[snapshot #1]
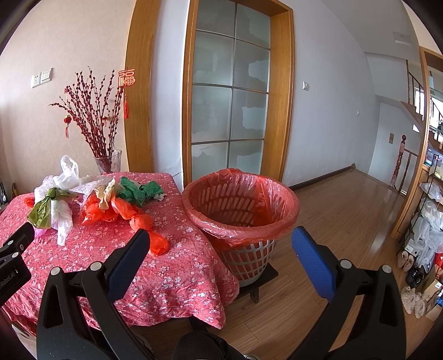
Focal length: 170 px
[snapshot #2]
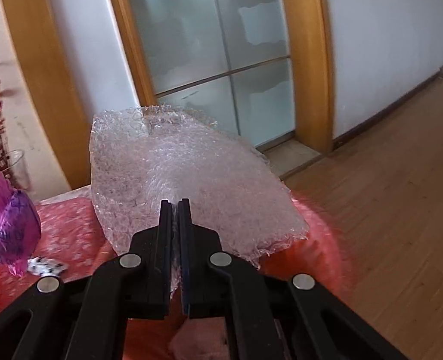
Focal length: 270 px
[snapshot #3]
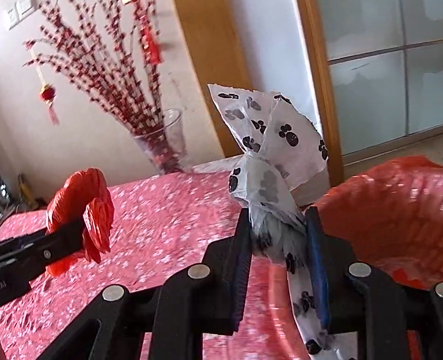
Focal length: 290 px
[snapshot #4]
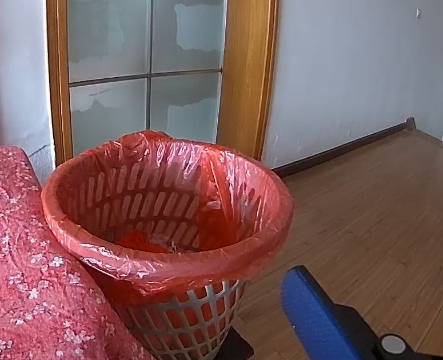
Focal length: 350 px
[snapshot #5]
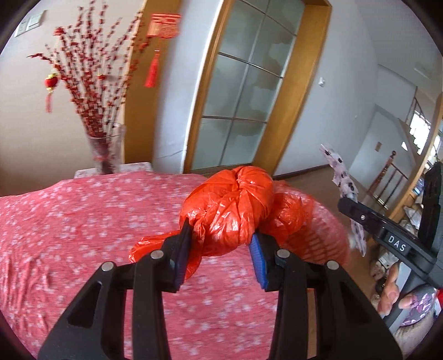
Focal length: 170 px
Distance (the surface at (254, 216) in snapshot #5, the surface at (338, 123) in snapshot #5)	108 inches
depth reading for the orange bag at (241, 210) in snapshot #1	22 inches
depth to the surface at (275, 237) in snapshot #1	12 inches
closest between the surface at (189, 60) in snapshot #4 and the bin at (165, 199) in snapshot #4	the bin at (165, 199) in snapshot #4
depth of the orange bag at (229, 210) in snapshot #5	4 inches
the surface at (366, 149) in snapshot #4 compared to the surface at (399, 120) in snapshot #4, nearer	the surface at (366, 149) in snapshot #4
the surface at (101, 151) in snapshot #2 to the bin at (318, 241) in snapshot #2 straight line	10 inches
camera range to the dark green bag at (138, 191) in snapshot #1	13 inches
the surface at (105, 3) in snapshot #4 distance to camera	49 inches
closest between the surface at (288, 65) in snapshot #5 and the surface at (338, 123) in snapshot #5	the surface at (288, 65) in snapshot #5
